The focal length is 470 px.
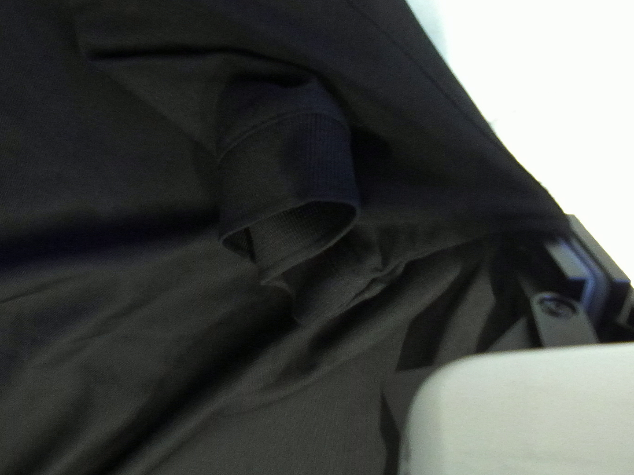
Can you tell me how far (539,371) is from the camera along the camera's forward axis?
7.6cm

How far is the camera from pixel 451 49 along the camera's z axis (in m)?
0.196

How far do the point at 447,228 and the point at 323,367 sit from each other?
0.279ft

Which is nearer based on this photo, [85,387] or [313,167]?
[313,167]

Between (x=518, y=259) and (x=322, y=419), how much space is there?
12.9 cm

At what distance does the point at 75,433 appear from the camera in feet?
0.751

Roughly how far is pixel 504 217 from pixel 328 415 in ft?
0.420

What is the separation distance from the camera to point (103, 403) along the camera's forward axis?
22.3 cm

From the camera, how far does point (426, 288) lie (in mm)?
185

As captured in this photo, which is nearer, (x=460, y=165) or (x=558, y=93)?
(x=460, y=165)

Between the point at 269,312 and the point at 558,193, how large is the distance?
0.462 ft

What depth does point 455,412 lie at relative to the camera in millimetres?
72

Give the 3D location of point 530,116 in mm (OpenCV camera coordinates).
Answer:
(91, -52, 202)

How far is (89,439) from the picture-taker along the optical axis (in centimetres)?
22.9

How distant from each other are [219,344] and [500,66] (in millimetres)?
167

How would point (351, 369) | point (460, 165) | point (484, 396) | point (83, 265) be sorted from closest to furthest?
point (484, 396) → point (460, 165) → point (83, 265) → point (351, 369)

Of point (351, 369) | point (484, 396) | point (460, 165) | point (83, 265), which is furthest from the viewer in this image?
point (351, 369)

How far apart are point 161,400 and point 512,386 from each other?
7.42 inches

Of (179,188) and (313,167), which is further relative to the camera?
(179,188)

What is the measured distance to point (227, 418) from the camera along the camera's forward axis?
8.85 inches

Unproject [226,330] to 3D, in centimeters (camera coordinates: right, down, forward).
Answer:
(-3.9, 4.1, 21.2)

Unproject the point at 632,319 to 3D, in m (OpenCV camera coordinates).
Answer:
(0.074, 0.019, 0.108)

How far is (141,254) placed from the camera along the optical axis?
0.623 ft
